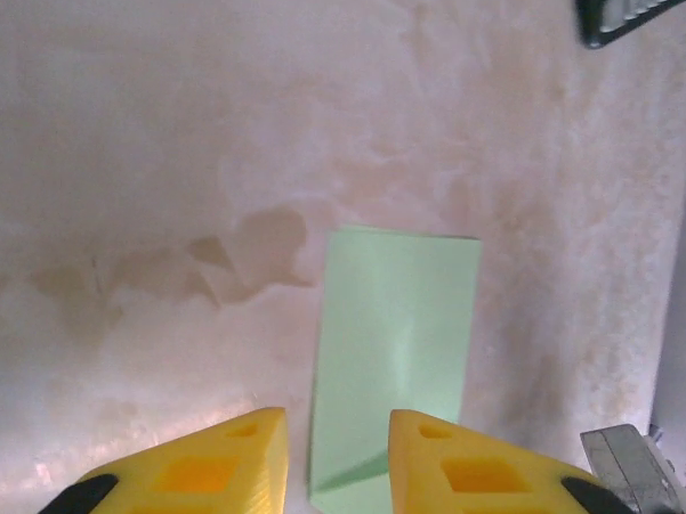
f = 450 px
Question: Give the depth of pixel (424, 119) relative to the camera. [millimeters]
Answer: Somewhere near 180 mm.

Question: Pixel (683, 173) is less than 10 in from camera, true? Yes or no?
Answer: no

